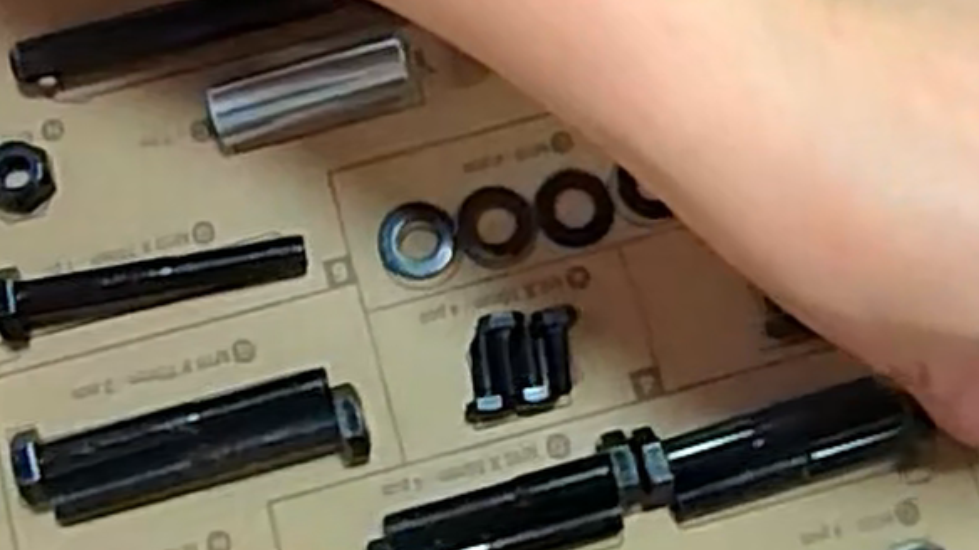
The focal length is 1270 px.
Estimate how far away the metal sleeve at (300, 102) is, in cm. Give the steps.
Edges: (206, 125), (414, 66)
True size ≈ 5.5 cm
Size in the image = sqrt((414 - 206)^2 + (125 - 66)^2) = 216 px
Depth = focal length * true size / size in the image = 1270 * 5.5 / 216 = 32.3 cm
